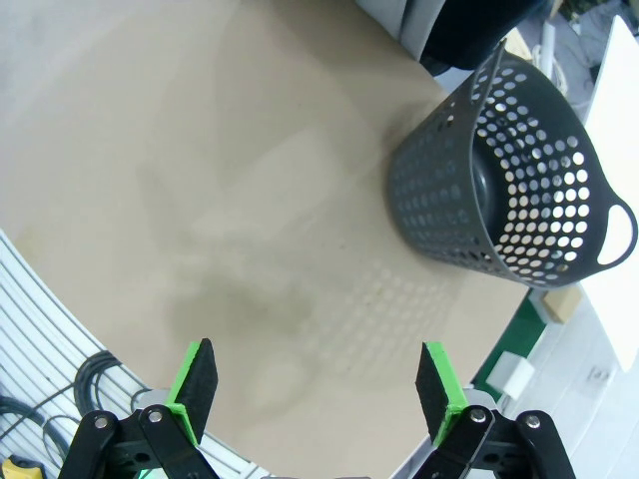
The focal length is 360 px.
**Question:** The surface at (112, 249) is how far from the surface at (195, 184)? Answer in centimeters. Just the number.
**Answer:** 12.6

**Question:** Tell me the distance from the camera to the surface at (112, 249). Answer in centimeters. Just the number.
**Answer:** 37.4

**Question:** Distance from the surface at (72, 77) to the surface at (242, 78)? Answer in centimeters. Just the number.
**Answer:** 23.4

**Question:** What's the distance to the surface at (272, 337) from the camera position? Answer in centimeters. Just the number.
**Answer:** 42.8

